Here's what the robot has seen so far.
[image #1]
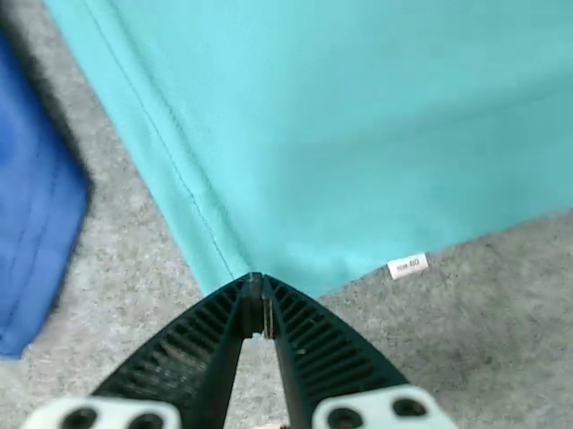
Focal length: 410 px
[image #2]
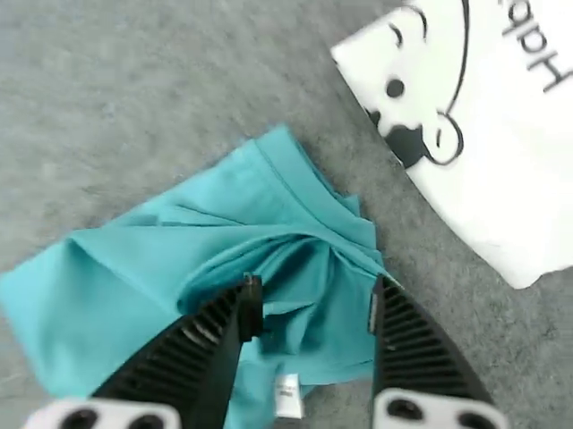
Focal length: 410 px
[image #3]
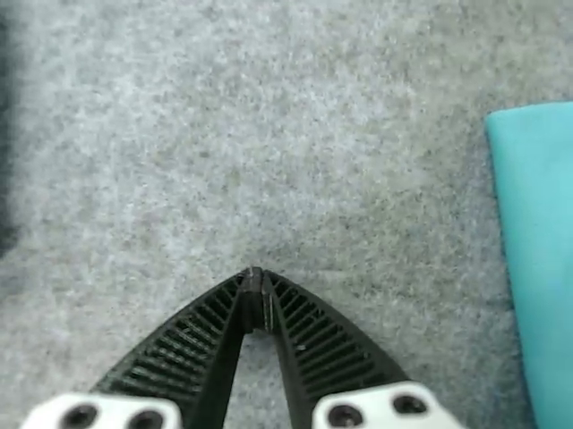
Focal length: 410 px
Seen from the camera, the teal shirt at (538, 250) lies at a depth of 10.9 cm.
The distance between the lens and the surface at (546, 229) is 10.8 cm.
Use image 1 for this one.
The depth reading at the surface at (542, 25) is 12.4 cm.
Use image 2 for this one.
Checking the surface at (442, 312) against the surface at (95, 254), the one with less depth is the surface at (95, 254).
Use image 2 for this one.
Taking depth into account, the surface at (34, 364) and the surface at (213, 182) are 11.5 cm apart.
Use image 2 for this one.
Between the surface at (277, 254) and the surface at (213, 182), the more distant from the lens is the surface at (213, 182).
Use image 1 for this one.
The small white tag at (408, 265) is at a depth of 16.0 cm.
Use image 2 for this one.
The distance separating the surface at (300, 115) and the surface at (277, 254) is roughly 8.3 cm.
